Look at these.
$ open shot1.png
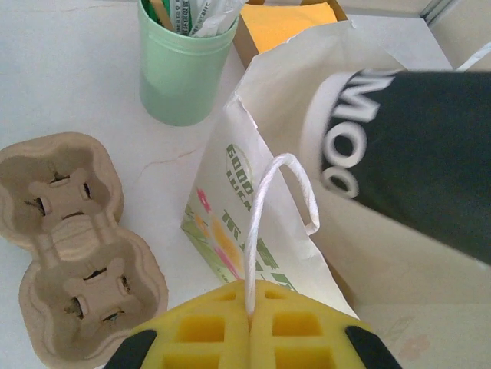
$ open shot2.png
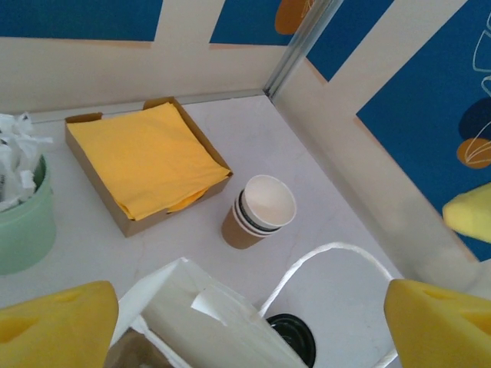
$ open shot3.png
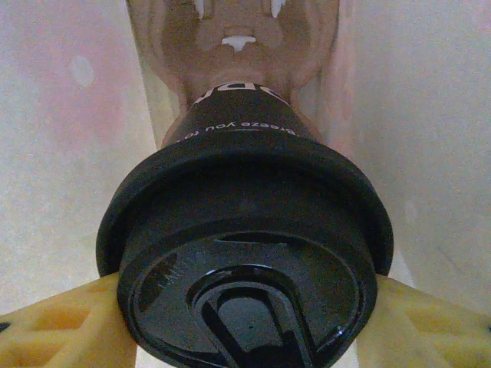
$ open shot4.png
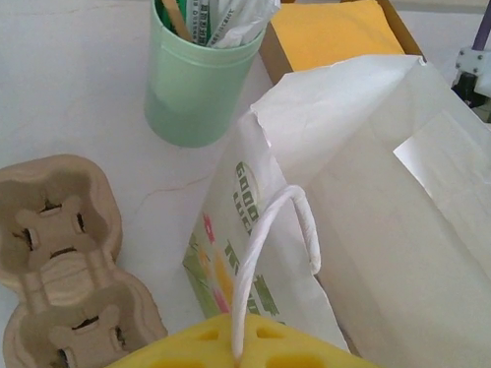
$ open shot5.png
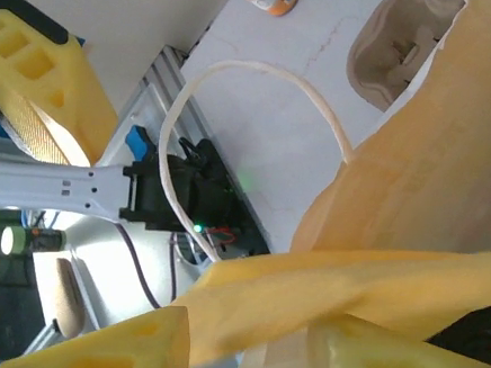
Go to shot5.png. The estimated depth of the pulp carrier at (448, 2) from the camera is 34cm.
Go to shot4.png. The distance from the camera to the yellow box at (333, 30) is 54cm.
